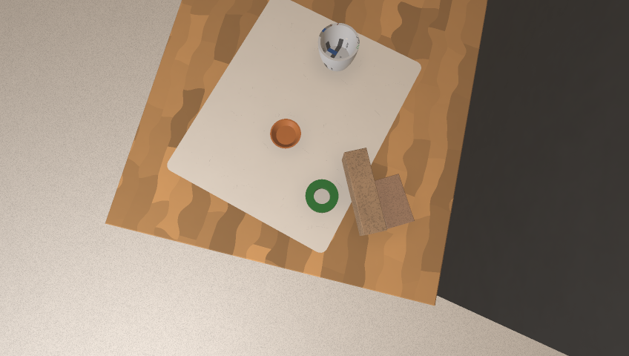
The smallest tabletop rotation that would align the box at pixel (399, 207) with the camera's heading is 15 deg.
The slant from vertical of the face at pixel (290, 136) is 89 deg.
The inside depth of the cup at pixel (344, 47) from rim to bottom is 5.8 centimeters.
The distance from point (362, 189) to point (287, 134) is 19.5 centimeters.
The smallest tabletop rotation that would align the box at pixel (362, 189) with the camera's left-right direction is 78 deg.
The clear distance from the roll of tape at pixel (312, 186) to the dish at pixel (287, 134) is 8.2 centimeters.
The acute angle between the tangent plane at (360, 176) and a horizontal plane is 0 deg.
